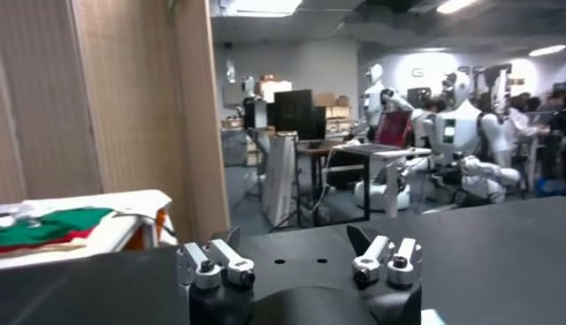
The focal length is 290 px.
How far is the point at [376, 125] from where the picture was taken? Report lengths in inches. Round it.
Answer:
From where the picture was taken, the point at [376, 125] is about 116 in away.
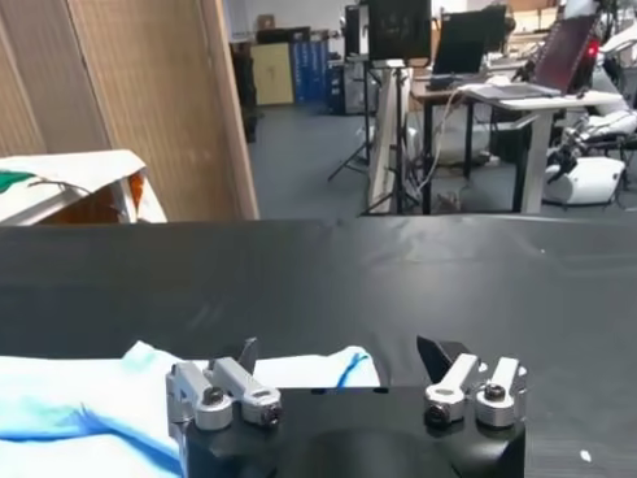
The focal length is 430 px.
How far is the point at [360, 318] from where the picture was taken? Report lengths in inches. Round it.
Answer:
From where the picture was taken, the point at [360, 318] is about 16 in away.
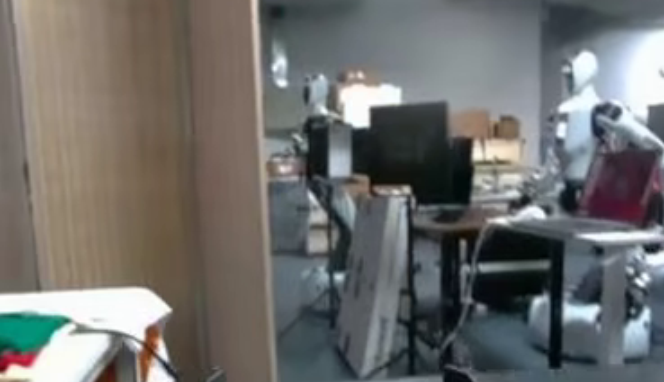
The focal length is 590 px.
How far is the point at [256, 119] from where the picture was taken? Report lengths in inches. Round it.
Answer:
From where the picture was taken, the point at [256, 119] is about 58 in away.
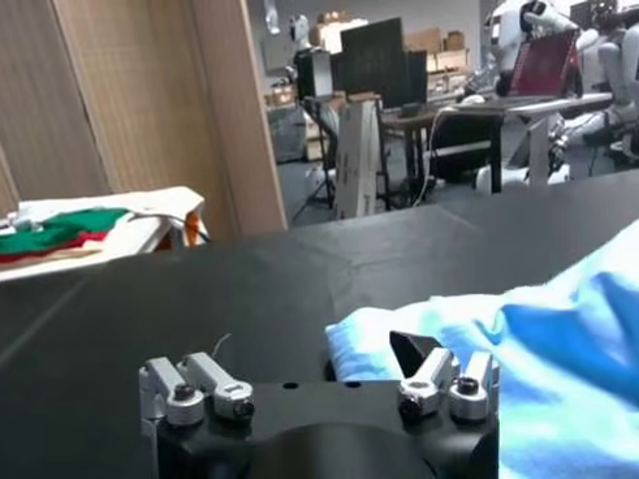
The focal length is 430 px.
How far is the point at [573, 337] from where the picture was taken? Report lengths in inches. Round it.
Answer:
From where the picture was taken, the point at [573, 337] is about 9 in away.
